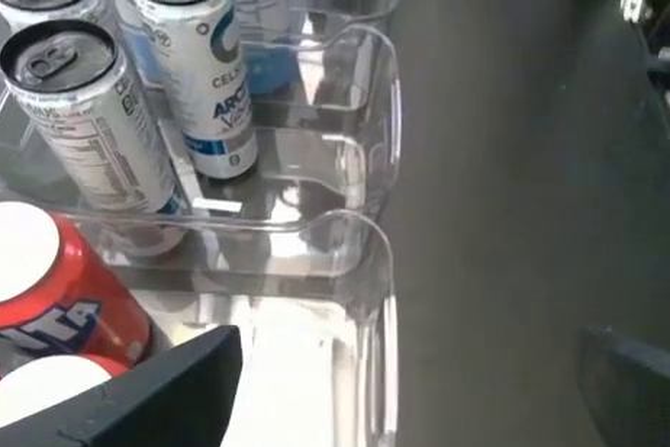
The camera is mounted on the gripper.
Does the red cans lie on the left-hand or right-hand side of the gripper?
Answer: left
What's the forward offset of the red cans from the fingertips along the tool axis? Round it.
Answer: 9 centimeters
